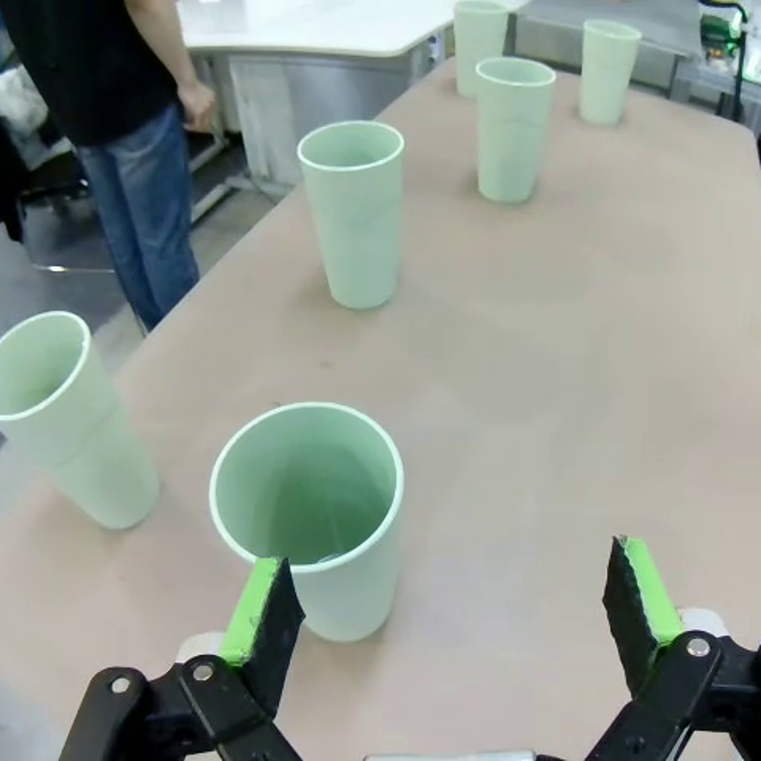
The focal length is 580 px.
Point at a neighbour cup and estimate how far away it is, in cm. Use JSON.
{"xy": [373, 183], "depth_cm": 43.8}
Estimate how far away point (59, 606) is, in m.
0.362
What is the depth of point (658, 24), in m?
1.717
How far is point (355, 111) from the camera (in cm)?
237.7
